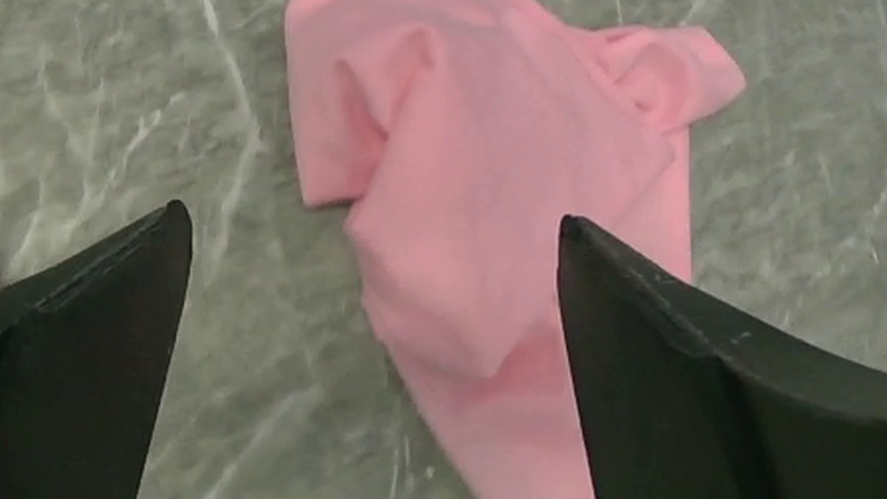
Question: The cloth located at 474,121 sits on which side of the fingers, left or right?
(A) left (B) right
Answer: B

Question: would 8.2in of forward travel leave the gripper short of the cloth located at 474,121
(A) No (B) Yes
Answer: A

